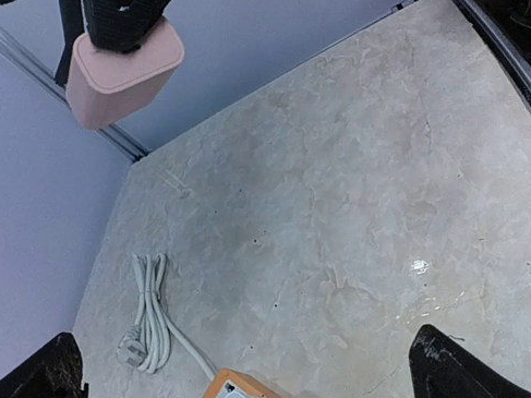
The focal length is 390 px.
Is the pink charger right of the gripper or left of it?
Left
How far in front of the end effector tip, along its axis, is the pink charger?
Roughly 2.8 inches
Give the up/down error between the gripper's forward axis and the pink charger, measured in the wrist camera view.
2.1 inches up
